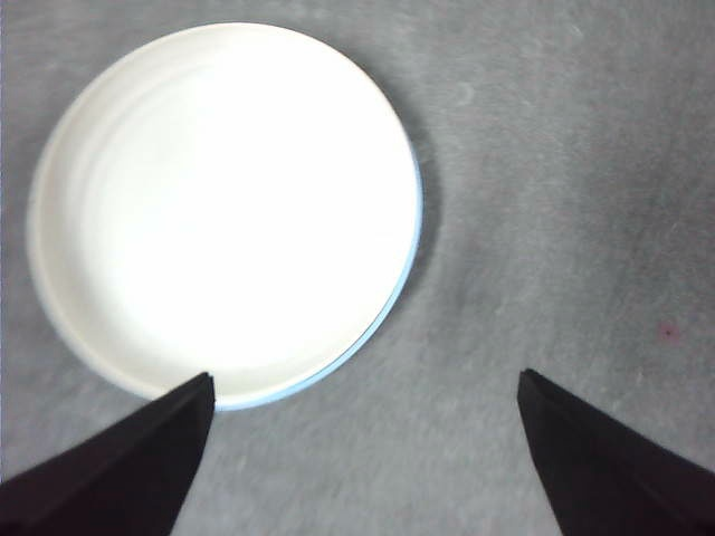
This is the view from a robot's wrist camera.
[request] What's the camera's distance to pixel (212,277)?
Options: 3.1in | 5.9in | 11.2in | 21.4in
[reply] 11.2in
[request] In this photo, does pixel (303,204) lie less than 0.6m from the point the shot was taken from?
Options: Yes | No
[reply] Yes
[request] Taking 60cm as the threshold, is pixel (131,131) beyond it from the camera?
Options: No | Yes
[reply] No
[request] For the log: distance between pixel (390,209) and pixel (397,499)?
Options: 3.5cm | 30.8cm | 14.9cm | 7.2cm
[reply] 14.9cm
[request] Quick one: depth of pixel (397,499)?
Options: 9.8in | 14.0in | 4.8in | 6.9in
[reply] 9.8in
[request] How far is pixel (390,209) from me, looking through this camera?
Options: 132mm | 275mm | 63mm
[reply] 275mm
